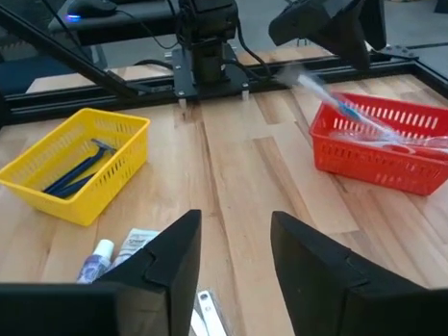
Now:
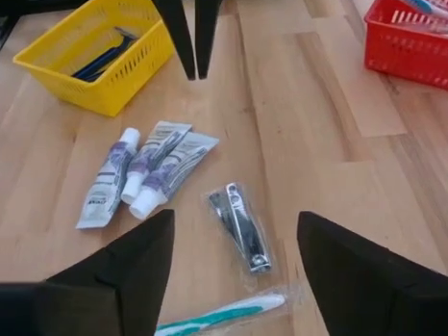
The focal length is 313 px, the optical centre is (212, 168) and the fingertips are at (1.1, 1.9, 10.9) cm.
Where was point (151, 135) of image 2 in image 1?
[124, 245]
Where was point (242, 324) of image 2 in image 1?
out of view
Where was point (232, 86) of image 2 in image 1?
[200, 191]
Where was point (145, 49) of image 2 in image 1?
[121, 160]
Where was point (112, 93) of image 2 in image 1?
[88, 206]
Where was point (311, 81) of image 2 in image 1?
[270, 183]
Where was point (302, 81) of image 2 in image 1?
[263, 183]
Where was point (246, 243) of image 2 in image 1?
out of view
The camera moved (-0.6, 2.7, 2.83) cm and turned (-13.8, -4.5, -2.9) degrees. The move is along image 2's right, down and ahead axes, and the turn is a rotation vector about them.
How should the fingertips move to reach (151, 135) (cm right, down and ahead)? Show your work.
Same point in image 1: (124, 245)
Lens distortion: small
Corrected for the turn = (124, 245) rotated by (13.8, 4.5, 2.9) degrees = (150, 164)
Disparity in y = 164 - 135 = 29 px
Pixels from centre = 164 - 168 = -4 px
Depth = (focal length * move down - pixels from centre * move ahead) / disparity = (313 * 2.7 - (-4) * 2.83) / 29 = (845.1 - (-11.32)) / 29 = 856.42 / 29 = 29.5 cm
Right of the camera = (x - centre x) * depth / focal length = (151 - 212) * 29.5 / 313 = -5.7 cm
Down from the camera = (y - centre y) * depth / focal length = (135 - 168) * 29.5 / 313 = -3.1 cm
Offset = (right, down, depth) - fingertips = (-5.7, -3.1, 29.5) - (1.1, 1.9, 10.9) = (-6.8, -5.0, 18.6) cm
Between the fingers? no
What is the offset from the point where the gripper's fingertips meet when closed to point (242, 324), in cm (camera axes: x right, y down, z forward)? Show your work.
Same point in image 1: out of view, so can't triangulate
Depth by eye: about 20.4 cm
Right of the camera = (x - centre x) * depth / focal length = (242 - 212) * 20.4 / 313 = 2.0 cm
Down from the camera = (y - centre y) * depth / focal length = (324 - 168) * 20.4 / 313 = 10.2 cm
Offset = (right, down, depth) - fingertips = (2.0, 10.2, 20.4) - (1.1, 1.9, 10.9) = (0.9, 8.3, 9.5) cm
Between the fingers? no
